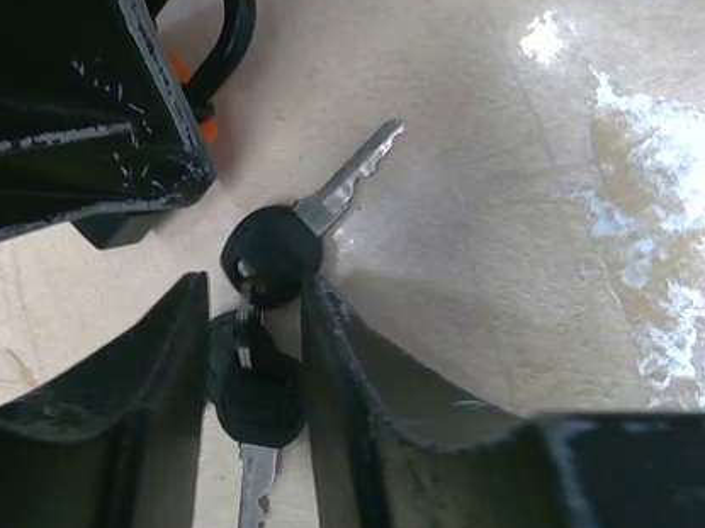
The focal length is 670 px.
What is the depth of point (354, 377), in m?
0.089
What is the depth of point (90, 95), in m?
0.114
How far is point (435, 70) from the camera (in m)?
0.147
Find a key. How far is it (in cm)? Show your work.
Location: (276, 248)
Endpoints: (253, 277), (383, 124)
Size in the image = sqrt((383 - 253)^2 + (277 - 124)^2) = 201 px
Real size: about 4.7 cm
Distance from the camera = focal length * real size / size in the image = 670 * 4.7 / 201 = 15.7 cm
